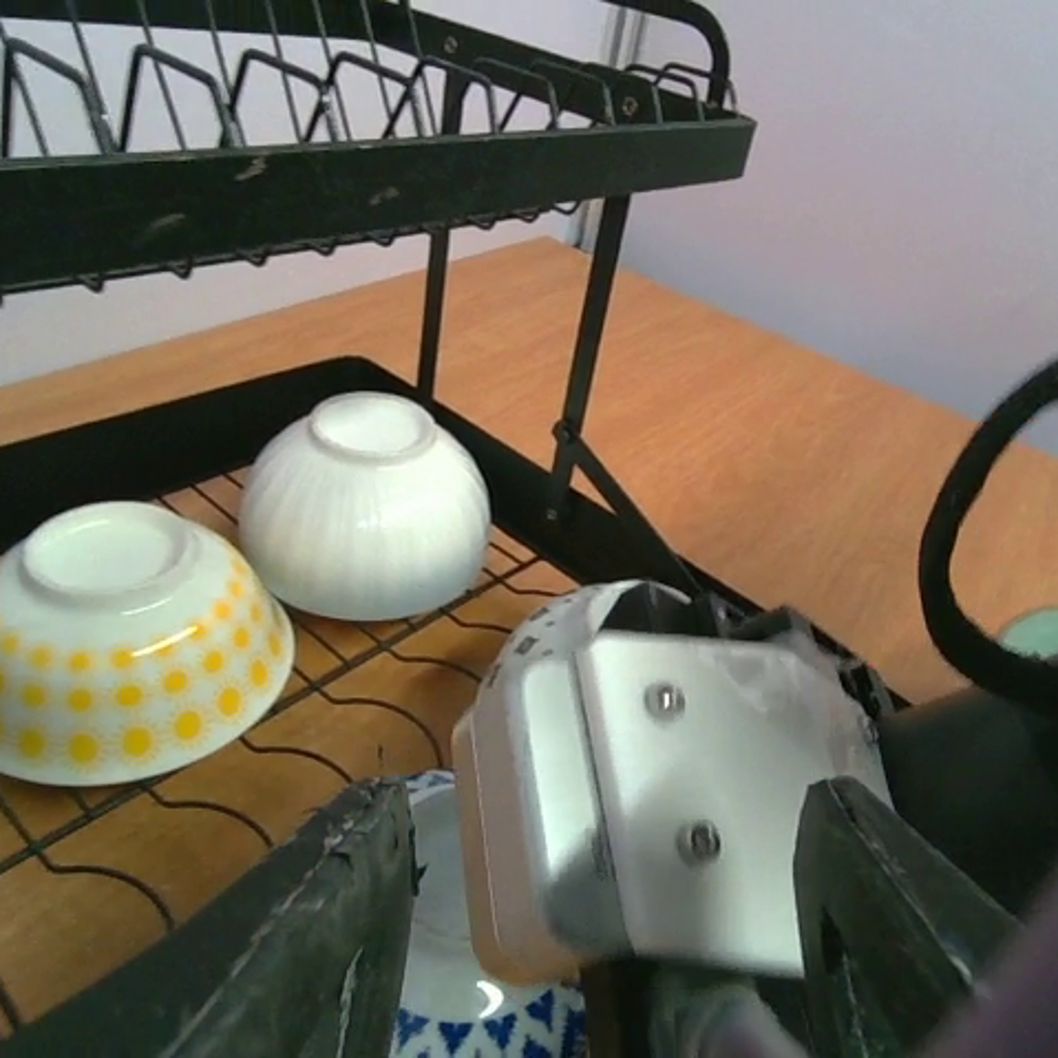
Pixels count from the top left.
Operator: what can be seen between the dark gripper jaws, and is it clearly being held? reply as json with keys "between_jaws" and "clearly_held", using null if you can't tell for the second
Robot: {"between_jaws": "silver metallic block with two screws", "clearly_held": null}
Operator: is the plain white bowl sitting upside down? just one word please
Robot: yes
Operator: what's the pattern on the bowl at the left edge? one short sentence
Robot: it has rows of yellow sun-like dots.
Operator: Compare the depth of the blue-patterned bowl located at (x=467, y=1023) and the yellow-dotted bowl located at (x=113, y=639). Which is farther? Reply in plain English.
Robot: Of the blue-patterned bowl located at (x=467, y=1023) and the yellow-dotted bowl located at (x=113, y=639), the camera is farther from the yellow-dotted bowl.
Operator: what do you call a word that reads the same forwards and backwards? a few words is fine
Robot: it's called a palindrome
